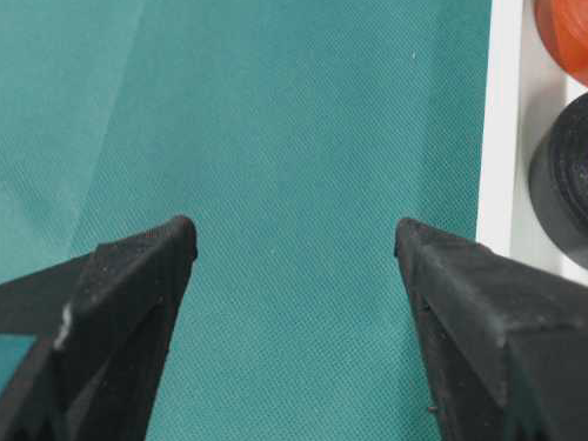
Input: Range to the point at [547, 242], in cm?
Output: 27 cm.
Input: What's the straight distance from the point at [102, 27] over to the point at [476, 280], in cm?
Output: 23 cm.
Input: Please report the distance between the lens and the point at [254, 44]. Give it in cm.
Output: 30 cm.
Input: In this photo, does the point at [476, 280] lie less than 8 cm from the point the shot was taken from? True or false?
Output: False.
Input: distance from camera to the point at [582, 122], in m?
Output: 0.27 m.
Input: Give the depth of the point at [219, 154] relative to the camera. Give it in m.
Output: 0.28 m.
